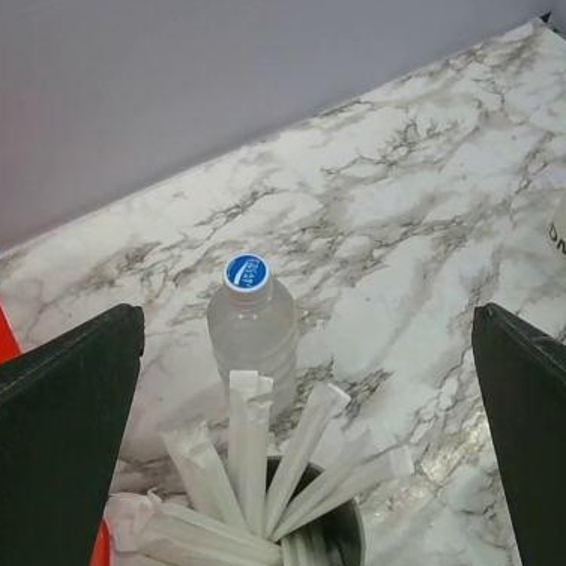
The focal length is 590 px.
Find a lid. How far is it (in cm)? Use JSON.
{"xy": [246, 273], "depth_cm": 36.8}
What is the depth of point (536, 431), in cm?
10.6
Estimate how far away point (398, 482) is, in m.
0.50
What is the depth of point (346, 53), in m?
0.72
